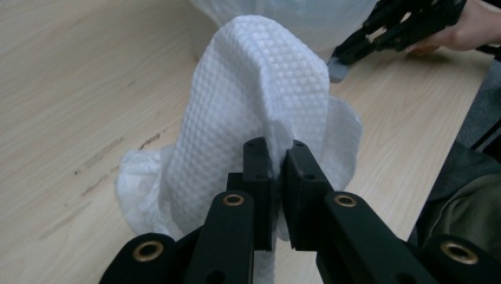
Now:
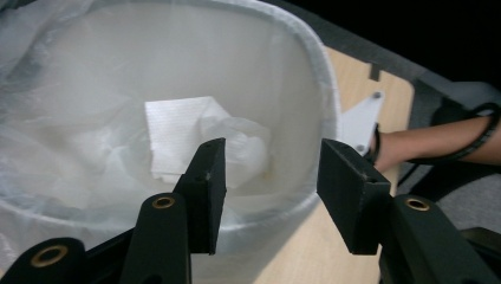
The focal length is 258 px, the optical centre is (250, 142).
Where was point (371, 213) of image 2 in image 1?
on the gripper
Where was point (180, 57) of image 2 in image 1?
out of view
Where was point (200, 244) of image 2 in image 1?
on the gripper
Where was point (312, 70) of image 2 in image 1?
out of view
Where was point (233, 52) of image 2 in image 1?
out of view
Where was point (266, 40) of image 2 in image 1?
out of view
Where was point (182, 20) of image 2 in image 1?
out of view
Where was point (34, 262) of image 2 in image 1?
on the gripper
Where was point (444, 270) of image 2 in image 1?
on the gripper
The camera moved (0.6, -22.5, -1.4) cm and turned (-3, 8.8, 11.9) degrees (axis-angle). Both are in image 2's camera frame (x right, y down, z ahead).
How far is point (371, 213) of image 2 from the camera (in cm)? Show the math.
Same point in image 1: it moves with the camera, so can't triangulate
Estimated depth ≈ 7.4 cm
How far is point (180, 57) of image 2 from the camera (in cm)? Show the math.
Same point in image 1: out of view, so can't triangulate
Estimated depth ≈ 24.0 cm
